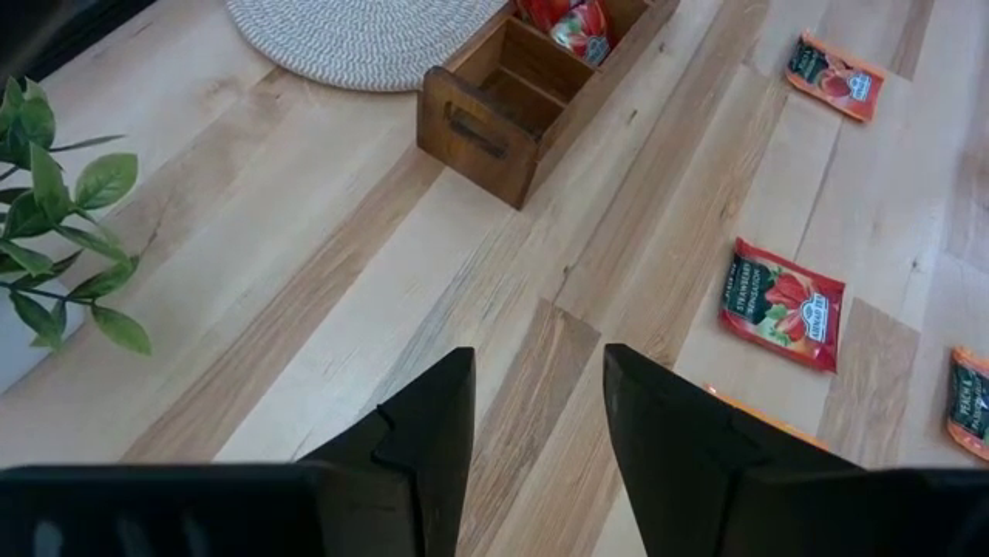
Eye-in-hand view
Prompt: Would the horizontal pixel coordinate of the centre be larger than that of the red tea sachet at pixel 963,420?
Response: No

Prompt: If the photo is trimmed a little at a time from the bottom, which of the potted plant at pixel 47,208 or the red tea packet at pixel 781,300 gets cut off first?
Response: The red tea packet

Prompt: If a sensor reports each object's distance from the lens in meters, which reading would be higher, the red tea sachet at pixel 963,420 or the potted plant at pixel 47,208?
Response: The red tea sachet

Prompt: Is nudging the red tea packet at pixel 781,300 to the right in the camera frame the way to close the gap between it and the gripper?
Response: No

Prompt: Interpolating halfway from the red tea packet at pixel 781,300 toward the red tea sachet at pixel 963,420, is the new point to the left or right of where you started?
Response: Right

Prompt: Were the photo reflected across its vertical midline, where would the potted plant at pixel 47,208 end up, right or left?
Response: Right

